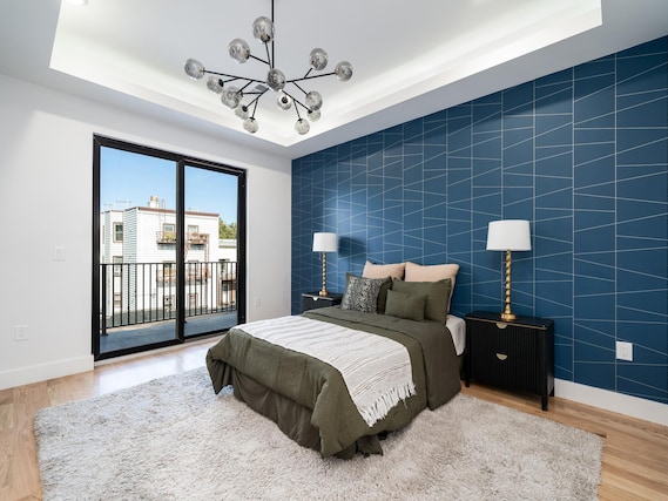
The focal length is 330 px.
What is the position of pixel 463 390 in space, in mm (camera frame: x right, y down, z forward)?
(1103, 1196, 2871)

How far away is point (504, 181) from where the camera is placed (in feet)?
10.2

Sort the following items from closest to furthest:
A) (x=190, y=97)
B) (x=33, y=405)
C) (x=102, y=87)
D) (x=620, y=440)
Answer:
1. (x=620, y=440)
2. (x=33, y=405)
3. (x=102, y=87)
4. (x=190, y=97)

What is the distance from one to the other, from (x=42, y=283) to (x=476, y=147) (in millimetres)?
4267

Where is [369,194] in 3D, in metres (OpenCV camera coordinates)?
(0.44, -0.71, 4.21)

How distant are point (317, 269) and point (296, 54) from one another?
2765mm

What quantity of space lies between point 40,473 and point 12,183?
244 cm

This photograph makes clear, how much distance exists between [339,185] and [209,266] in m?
2.84

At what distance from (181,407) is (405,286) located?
211 centimetres

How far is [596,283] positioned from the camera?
8.60 ft

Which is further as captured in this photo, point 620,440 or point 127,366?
point 127,366

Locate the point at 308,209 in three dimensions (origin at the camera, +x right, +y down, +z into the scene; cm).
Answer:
(-39, -62, 501)

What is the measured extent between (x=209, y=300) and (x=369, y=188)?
11.7 ft

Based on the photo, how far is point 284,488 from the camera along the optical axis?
1.62 meters

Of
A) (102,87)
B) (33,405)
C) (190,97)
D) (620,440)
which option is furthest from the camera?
(190,97)

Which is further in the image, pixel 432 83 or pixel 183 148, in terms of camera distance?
pixel 183 148

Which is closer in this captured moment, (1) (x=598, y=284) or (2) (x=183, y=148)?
(1) (x=598, y=284)

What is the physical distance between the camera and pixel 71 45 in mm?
2806

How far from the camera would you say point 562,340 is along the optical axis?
276 centimetres

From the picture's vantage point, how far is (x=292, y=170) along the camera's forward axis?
209 inches

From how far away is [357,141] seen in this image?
436 centimetres

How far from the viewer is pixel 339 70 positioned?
2.18 metres

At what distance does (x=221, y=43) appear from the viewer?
9.39ft
